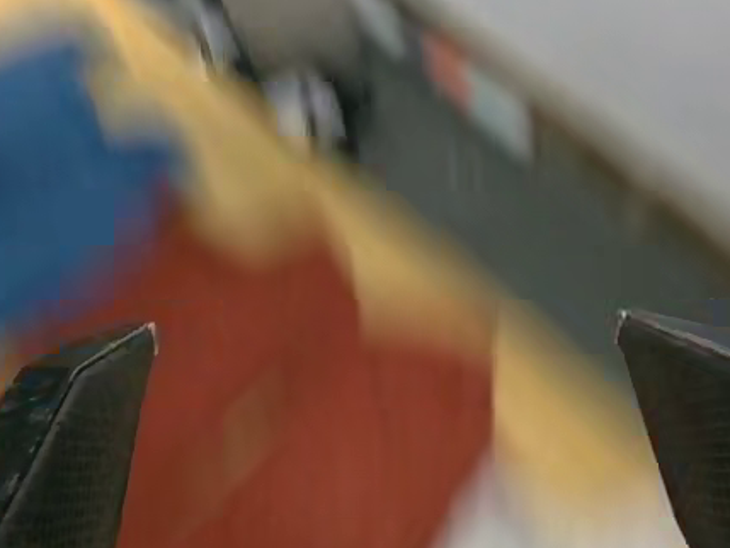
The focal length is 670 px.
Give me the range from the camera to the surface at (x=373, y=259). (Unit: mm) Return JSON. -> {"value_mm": 275}
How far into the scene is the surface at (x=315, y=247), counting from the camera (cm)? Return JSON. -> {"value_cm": 27.6}
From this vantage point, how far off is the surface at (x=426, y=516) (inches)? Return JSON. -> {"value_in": 8.5}
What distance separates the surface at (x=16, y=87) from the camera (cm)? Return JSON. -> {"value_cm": 31.6}
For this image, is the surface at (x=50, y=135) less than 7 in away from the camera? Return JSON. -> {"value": false}
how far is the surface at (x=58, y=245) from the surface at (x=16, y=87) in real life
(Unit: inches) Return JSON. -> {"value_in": 4.1}
